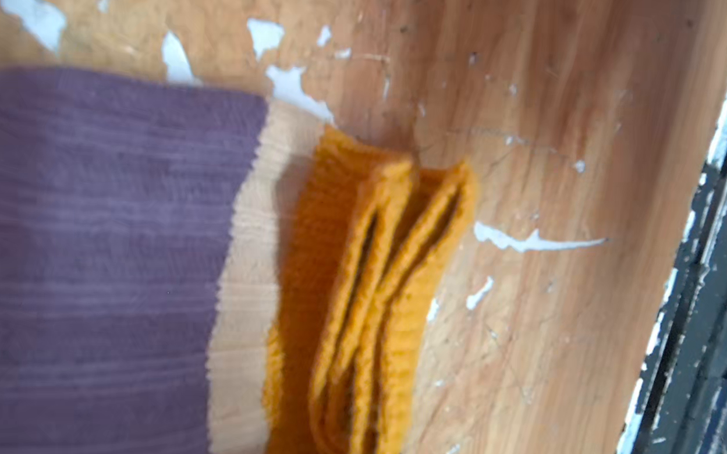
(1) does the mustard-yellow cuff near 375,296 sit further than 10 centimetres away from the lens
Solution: no
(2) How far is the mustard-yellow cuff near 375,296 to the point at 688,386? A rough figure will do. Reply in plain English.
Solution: Best guess: 17 centimetres.
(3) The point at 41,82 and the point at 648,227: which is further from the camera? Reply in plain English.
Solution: The point at 648,227 is the farther one.
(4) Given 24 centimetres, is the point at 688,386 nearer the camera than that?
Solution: yes
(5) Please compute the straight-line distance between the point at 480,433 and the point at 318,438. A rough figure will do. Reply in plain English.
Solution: Close to 6 centimetres.
